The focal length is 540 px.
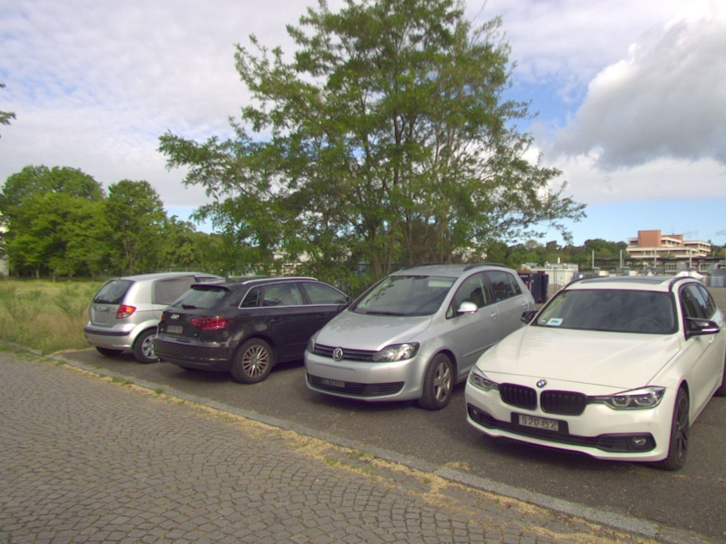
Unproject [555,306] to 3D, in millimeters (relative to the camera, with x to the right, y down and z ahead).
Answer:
(2130, 372, 5879)

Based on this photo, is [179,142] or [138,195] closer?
[179,142]

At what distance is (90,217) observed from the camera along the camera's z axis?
2746 inches

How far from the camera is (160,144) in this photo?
13703 millimetres

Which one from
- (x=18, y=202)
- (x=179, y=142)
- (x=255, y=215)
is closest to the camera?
(x=255, y=215)

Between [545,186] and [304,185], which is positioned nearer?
[304,185]

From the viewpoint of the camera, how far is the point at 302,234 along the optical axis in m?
13.1

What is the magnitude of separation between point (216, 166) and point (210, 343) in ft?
25.4

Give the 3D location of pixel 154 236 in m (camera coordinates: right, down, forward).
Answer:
(-22.24, -3.72, 59.83)

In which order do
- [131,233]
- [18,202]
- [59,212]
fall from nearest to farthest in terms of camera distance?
1. [131,233]
2. [59,212]
3. [18,202]

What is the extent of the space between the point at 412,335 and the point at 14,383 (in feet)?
19.7

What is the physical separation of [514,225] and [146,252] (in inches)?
1931

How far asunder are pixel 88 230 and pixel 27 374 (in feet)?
218

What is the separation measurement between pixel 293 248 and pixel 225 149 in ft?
10.2

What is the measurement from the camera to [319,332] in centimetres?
652

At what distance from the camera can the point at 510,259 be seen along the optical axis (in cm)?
1919

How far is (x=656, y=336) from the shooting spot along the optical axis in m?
4.58

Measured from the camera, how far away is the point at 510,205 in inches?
650

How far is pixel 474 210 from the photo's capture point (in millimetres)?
15611

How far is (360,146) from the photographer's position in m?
13.1

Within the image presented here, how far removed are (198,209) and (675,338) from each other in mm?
10359

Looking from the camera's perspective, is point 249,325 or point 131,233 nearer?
point 249,325

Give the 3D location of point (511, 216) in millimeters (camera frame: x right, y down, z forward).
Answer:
(5431, -1950, 19367)
